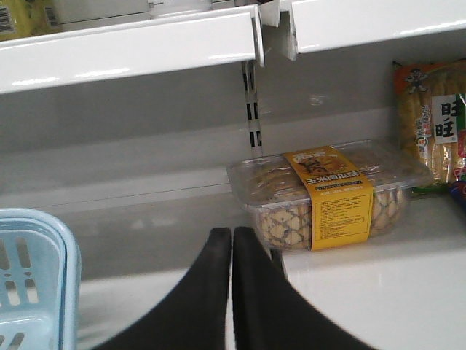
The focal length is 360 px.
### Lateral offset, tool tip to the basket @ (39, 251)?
0.167 m left

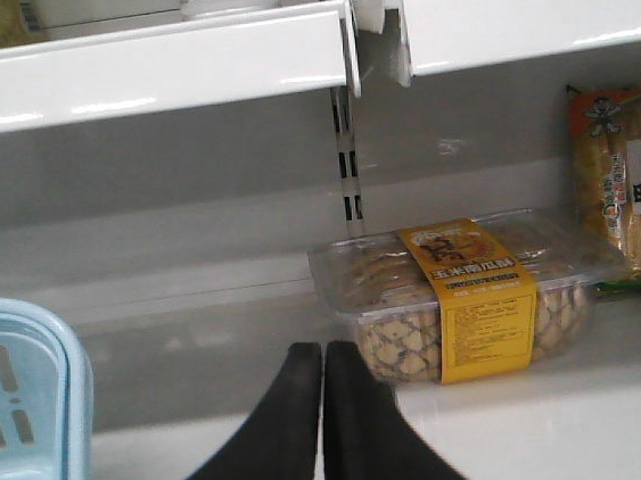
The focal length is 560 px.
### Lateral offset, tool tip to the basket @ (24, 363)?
0.163 m left

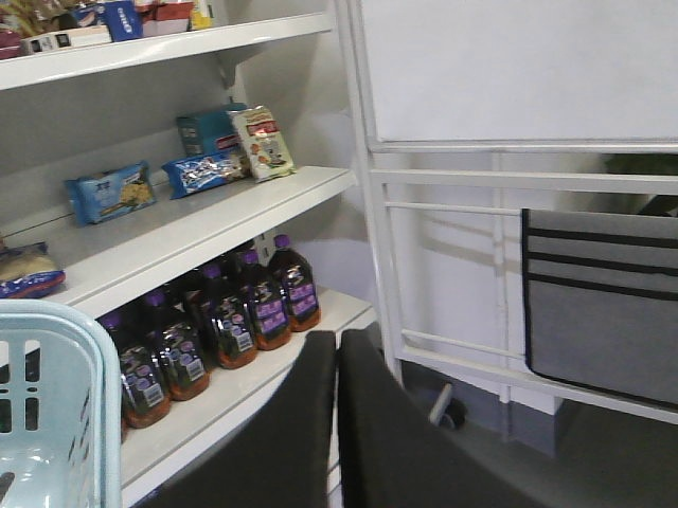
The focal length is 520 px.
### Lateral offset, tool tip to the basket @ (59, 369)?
0.171 m left

